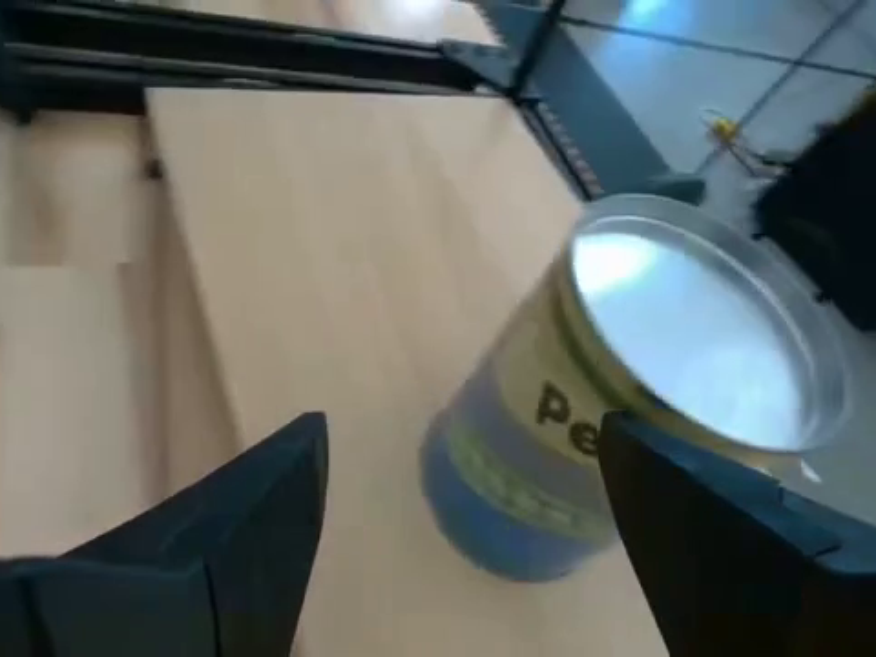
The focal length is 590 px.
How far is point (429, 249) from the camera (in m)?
0.258
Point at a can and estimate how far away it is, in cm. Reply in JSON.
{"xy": [667, 329], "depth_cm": 12.5}
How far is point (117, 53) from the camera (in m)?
0.319
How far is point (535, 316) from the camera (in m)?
0.136
